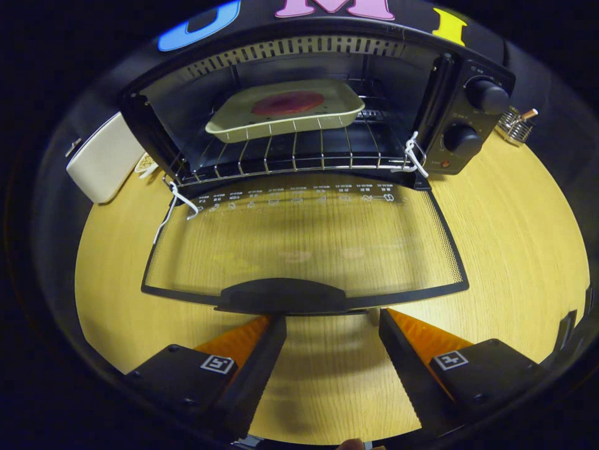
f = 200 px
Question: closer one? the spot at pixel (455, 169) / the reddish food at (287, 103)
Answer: Of the two, the spot at pixel (455, 169) and the reddish food at (287, 103), the one nearest the camera is the spot at pixel (455, 169).

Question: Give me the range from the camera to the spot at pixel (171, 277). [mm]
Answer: Seen from the camera, the spot at pixel (171, 277) lies at a depth of 195 mm.

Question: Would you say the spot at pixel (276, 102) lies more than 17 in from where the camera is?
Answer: No

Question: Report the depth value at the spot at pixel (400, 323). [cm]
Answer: Seen from the camera, the spot at pixel (400, 323) lies at a depth of 10.9 cm.

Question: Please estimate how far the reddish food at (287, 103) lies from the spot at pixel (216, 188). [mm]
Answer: The spot at pixel (216, 188) lies at a distance from the reddish food at (287, 103) of about 148 mm.

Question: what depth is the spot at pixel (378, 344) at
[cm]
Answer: From the viewpoint of this photo, the spot at pixel (378, 344) is 13.0 cm away.

